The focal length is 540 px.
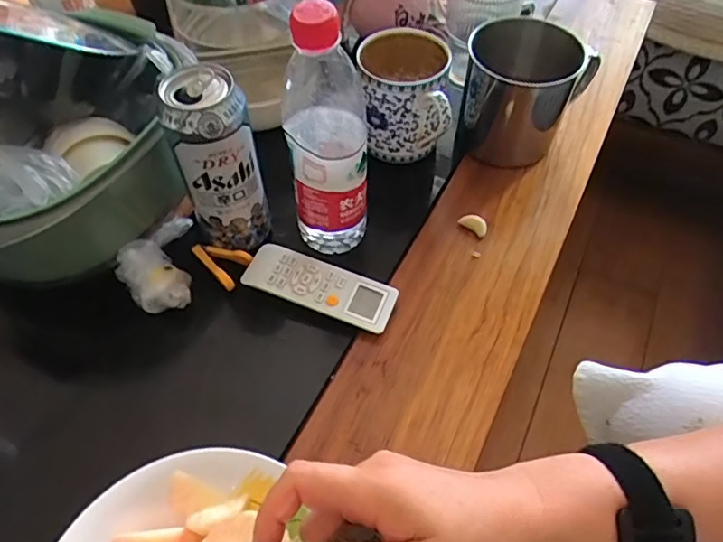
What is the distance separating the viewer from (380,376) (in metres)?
0.443

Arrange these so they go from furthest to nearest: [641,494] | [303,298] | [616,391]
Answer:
[303,298]
[616,391]
[641,494]

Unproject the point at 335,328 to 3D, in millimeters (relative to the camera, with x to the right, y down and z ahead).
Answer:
(-23, 50, 472)

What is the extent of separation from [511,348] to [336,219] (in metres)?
0.186

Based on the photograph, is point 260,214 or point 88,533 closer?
point 88,533

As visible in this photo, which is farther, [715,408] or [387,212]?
[387,212]

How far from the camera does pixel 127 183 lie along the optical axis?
18.98 inches

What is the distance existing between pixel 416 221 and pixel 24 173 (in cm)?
41.8

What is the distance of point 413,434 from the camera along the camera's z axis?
42.0cm

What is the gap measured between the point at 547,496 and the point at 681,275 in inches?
34.75

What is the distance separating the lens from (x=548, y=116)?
1.892 feet

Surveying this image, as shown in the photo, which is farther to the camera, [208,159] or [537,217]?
[537,217]

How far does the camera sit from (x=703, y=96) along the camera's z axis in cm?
86.8

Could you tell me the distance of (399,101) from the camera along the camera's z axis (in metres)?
0.513

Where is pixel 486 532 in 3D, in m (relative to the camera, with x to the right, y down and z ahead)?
(0.055, 0.115, 0.238)

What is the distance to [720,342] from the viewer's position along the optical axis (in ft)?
3.284

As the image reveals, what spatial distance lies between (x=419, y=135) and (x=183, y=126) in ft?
0.821

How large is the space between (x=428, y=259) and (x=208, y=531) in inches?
11.73

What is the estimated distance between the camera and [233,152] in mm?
417

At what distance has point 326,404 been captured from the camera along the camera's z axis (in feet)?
1.427

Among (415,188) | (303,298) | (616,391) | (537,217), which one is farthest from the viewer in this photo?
(415,188)

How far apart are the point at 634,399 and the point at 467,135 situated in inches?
13.32

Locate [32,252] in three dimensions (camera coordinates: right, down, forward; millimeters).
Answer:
(-270, -15, 443)
